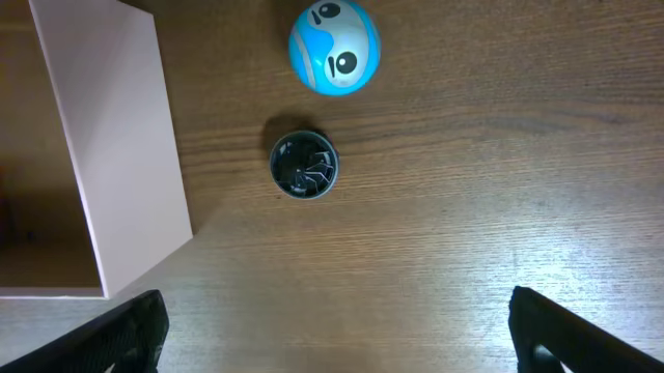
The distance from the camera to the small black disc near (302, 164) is 253 millimetres.
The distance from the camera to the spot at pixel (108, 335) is 74 millimetres.
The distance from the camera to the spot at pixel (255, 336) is 324 millimetres.
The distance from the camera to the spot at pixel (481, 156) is 258 millimetres.
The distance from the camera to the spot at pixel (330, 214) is 285 millimetres.
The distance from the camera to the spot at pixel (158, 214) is 262 millimetres.
